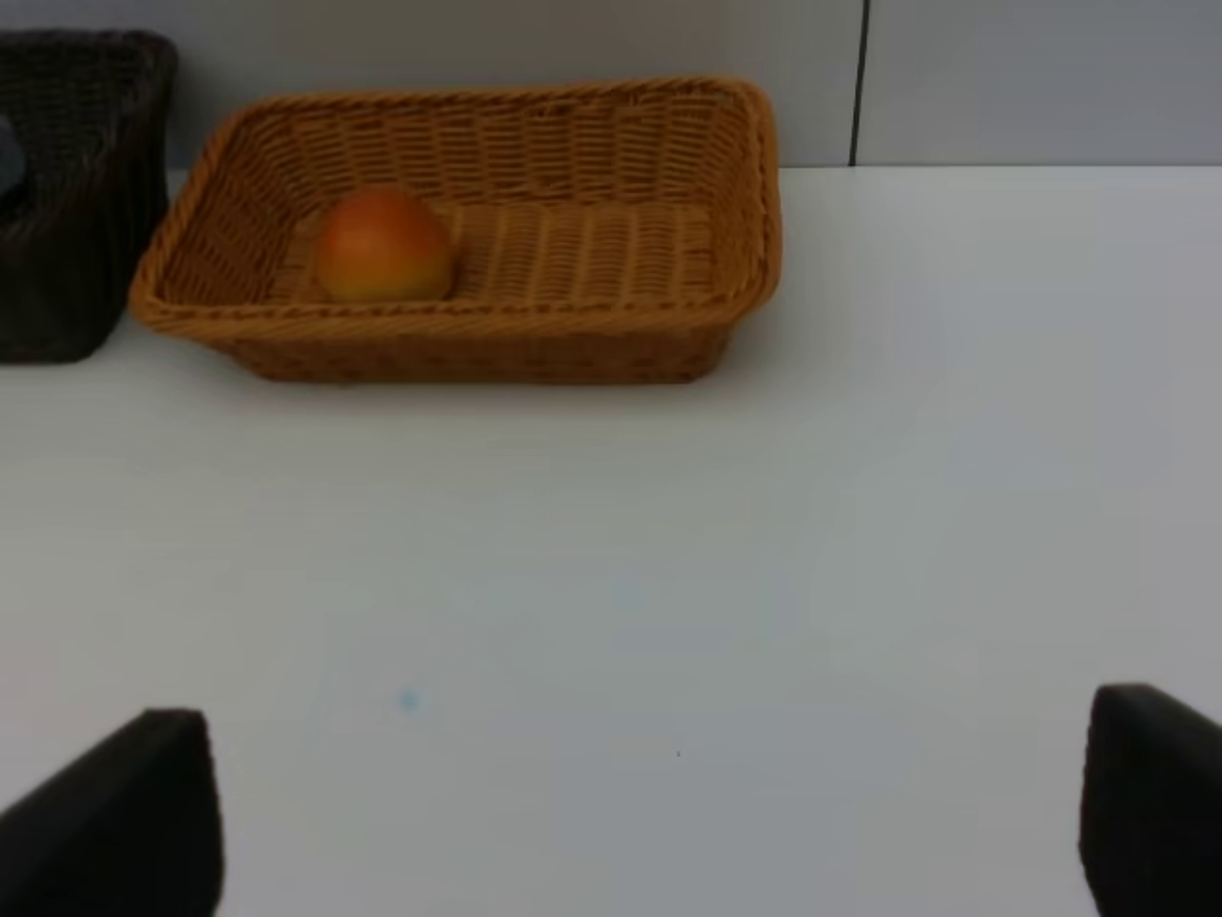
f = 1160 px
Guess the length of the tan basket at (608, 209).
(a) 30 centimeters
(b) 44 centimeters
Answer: a
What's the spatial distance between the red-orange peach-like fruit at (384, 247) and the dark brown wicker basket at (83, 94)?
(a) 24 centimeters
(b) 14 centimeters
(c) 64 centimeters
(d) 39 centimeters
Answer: a
